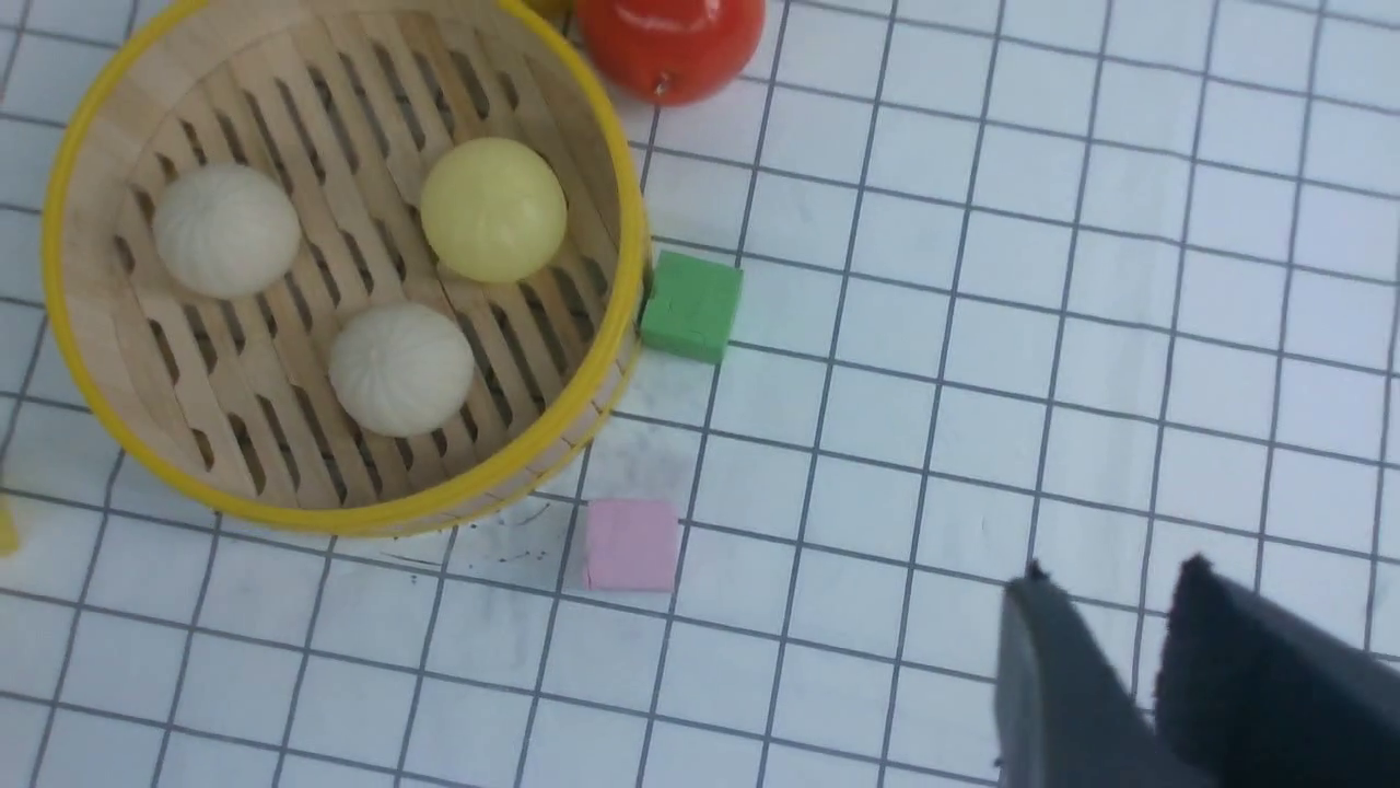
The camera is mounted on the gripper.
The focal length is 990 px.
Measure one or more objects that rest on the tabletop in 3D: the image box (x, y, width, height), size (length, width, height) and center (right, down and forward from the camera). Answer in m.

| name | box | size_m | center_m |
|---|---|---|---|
| green block | [641, 252, 102, 112] | [0.038, 0.036, 0.034] | [-0.003, -0.034, 0.421] |

